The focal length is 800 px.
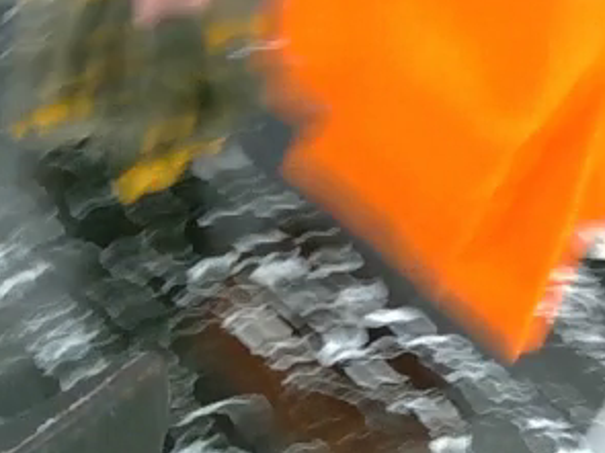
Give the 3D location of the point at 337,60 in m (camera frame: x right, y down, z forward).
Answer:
(0.022, -0.099, 0.485)

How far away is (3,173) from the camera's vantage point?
604 mm

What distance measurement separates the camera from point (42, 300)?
21.54 inches

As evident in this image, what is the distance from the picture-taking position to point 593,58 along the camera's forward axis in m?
0.367

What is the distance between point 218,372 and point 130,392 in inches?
16.21

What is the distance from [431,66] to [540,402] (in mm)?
275

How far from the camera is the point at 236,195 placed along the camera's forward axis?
633mm

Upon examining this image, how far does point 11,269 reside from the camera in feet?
1.829

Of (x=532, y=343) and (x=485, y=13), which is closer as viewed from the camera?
(x=485, y=13)

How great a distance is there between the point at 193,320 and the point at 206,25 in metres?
0.196

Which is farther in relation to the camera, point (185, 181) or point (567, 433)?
point (185, 181)

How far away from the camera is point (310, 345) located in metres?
0.563

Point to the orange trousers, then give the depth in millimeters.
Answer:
(515, 64), 395 millimeters

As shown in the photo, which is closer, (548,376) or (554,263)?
(554,263)

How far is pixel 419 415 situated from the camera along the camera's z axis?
544 millimetres

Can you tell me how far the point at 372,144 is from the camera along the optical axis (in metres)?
0.492

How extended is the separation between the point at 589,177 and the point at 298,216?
0.906 feet

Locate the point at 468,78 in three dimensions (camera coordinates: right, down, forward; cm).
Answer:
(8.8, -7.8, 41.9)
